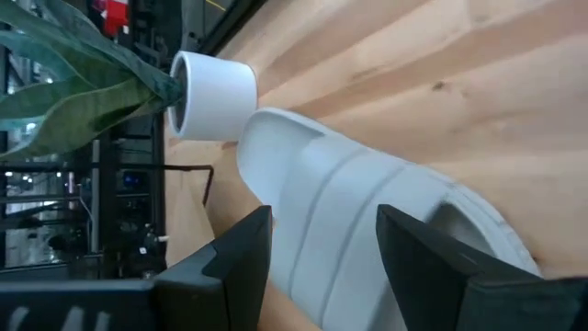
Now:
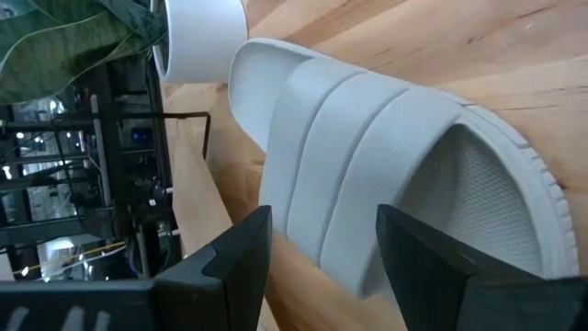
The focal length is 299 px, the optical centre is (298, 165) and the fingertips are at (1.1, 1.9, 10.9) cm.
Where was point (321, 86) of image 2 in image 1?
[329, 162]
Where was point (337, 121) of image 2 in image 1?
[343, 195]
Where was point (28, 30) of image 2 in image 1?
[66, 93]
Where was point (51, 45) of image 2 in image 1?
[84, 106]
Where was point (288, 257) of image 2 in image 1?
[286, 320]
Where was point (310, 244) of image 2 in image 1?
[314, 303]
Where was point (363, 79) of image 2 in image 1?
[365, 158]
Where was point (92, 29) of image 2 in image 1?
[120, 92]
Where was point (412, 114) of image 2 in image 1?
[408, 192]
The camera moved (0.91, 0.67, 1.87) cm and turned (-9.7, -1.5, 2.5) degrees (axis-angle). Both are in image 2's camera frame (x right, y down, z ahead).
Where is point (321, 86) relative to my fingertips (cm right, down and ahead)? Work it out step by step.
Same point in image 1: (329, 162)
Lens distortion: small
With the camera's turn undone = (329, 162) rotated by (9.7, 1.5, -2.5) degrees = (336, 109)
Disparity in y = 109 − 86 = 23 px
Pixels from centre = 109 − 165 = -56 px
Depth = (focal length × move down − pixels from centre × move ahead) / disparity = (299 × 0.67 − (-56) × 1.87) / 23 = (200.33 − (-104.72)) / 23 = 305.05 / 23 = 13.3 cm
Right of the camera = (x − centre x) × depth / focal length = (321 − 298) × 13.3 / 299 = 1.0 cm
Down from the camera = (y − centre y) × depth / focal length = (86 − 165) × 13.3 / 299 = -3.5 cm
From the fingertips = (right, down, depth) − fingertips = (1.0, -3.5, 13.3) − (1.1, 1.9, 10.9) = (-0.1, -5.4, 2.4) cm
Between the fingers? no
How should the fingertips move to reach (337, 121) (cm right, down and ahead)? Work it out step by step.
Same point in image 1: (343, 195)
Lens distortion: small
With the camera's turn undone = (343, 195) rotated by (9.7, 1.5, -2.5) degrees = (351, 142)
Disparity in y = 142 − 121 = 21 px
Pixels from centre = 142 − 165 = -23 px
Depth = (focal length × move down − pixels from centre × move ahead) / disparity = (299 × 0.67 − (-23) × 1.87) / 21 = (200.33 − (-43.01)) / 21 = 243.34 / 21 = 11.6 cm
Right of the camera = (x − centre x) × depth / focal length = (337 − 298) × 11.6 / 299 = 1.5 cm
Down from the camera = (y − centre y) × depth / focal length = (121 − 165) × 11.6 / 299 = -1.7 cm
From the fingertips = (right, down, depth) − fingertips = (1.5, -1.7, 11.6) − (1.1, 1.9, 10.9) = (0.4, -3.6, 0.7) cm
Between the fingers? no
